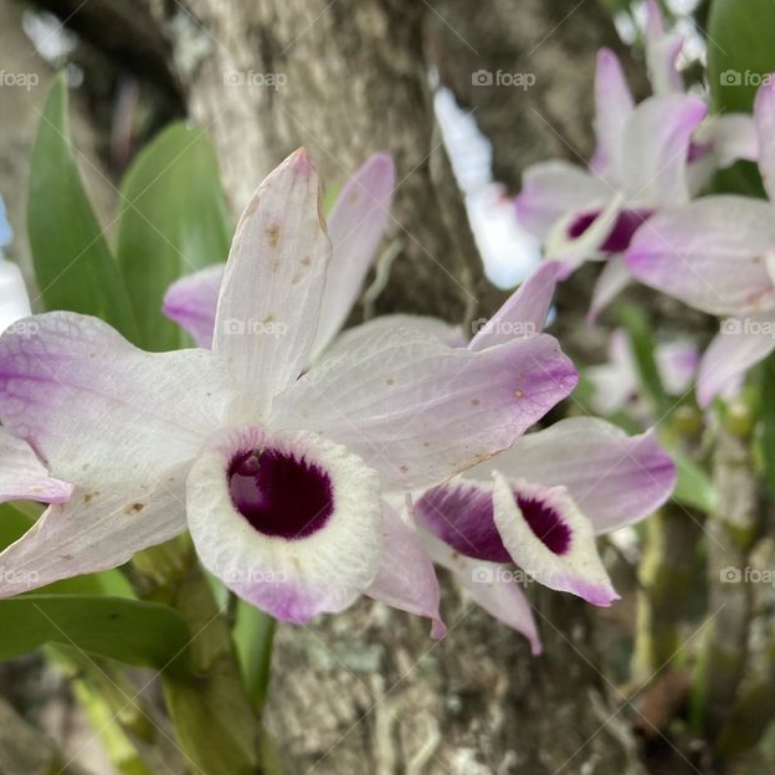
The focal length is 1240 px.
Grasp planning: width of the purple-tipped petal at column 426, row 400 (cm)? 1.8 centimeters.
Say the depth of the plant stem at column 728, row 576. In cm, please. 26.6 centimeters.
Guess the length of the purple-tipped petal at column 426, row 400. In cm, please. 3.5 centimeters.
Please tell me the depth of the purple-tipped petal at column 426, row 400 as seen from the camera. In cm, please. 14.7 centimeters.
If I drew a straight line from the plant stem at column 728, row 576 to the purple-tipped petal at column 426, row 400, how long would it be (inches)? 6.0 inches.
